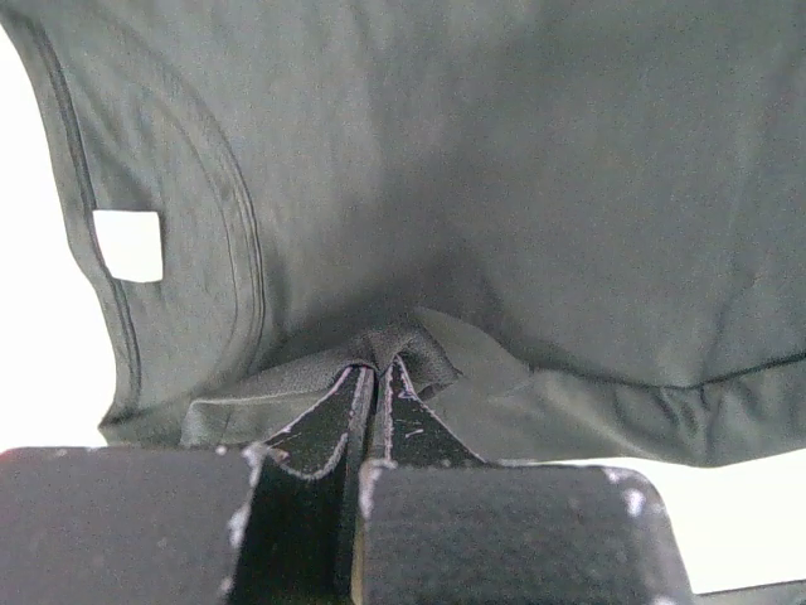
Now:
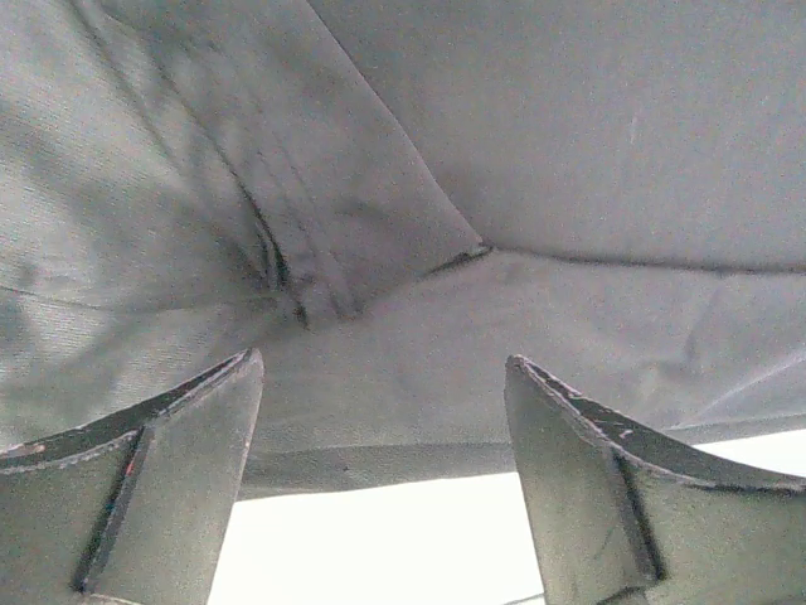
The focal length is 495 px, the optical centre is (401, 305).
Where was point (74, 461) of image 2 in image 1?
on the gripper
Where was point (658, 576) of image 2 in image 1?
on the gripper
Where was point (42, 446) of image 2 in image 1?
on the gripper
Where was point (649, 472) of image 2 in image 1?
on the gripper
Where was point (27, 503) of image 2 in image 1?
on the gripper
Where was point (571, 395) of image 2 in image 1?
on the gripper
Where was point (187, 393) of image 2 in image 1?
on the gripper
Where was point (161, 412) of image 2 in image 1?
on the gripper
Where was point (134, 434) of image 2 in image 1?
on the gripper
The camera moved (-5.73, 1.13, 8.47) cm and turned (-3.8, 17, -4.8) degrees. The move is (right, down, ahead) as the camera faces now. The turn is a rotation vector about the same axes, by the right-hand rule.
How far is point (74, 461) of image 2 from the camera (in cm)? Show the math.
In image 1: it moves with the camera, so can't triangulate
Depth by eye ~ 6.8 cm
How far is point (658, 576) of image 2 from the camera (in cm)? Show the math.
In image 1: it moves with the camera, so can't triangulate
Depth by eye ~ 6.4 cm
